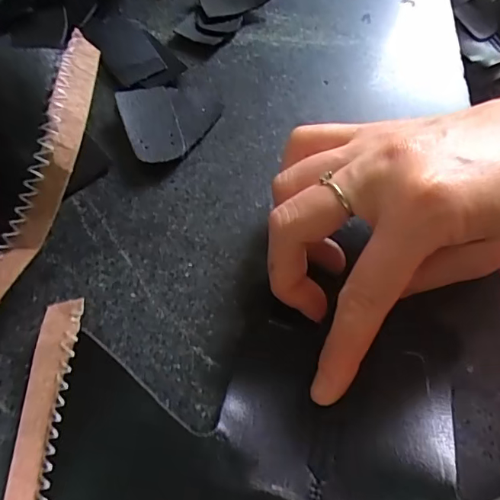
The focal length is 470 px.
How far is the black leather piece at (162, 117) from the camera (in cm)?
25.3
